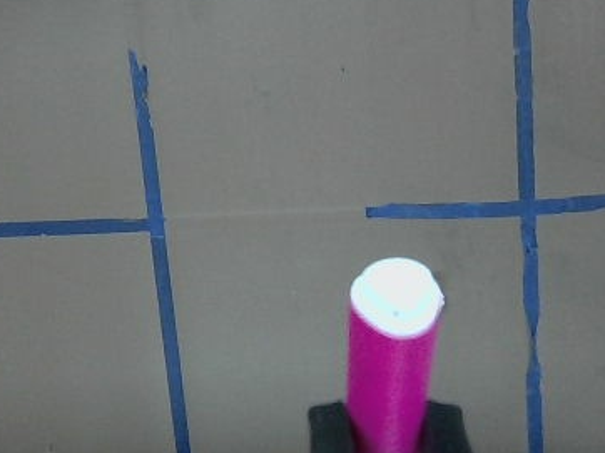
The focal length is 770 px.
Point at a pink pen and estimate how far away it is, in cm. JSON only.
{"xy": [396, 300], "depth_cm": 12.9}
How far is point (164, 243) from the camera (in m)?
0.506
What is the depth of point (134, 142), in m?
0.495
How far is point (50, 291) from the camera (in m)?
0.518
